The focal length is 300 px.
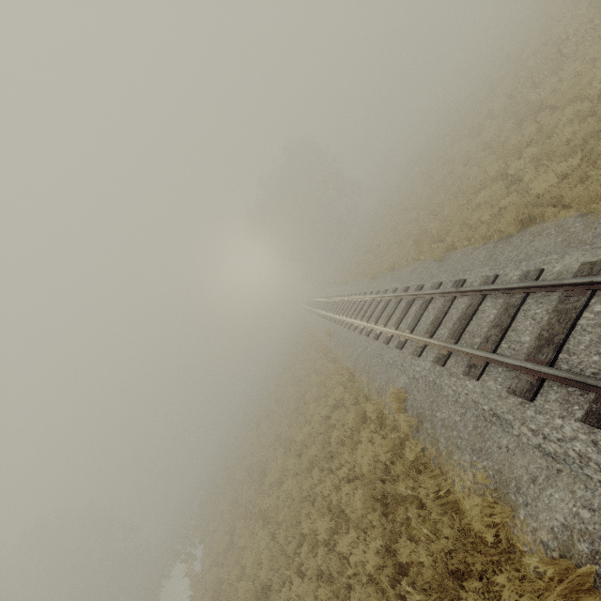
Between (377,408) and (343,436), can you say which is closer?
(377,408)

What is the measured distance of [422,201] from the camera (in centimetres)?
1964

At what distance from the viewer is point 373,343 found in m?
12.0

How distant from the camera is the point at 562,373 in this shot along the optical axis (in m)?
4.01

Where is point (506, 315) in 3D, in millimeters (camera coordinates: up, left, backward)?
(-286, -4049, -5902)

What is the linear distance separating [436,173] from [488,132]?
6184 mm

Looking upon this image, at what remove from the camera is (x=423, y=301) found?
979 centimetres

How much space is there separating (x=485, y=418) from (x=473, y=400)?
41cm

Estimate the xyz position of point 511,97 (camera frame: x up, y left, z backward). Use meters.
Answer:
(9.68, -10.04, -14.30)

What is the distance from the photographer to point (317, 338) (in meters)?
26.4

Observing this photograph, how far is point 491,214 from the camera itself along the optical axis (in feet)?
32.4

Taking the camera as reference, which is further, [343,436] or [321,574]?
[343,436]

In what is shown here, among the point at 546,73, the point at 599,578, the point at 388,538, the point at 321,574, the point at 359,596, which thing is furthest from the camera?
the point at 546,73

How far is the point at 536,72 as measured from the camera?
528 inches

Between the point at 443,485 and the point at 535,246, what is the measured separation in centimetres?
539

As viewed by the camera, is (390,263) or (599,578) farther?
(390,263)

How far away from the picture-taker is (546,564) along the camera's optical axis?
3268 millimetres

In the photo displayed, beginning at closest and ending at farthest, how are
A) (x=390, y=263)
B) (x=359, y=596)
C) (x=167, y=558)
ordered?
(x=359, y=596)
(x=390, y=263)
(x=167, y=558)
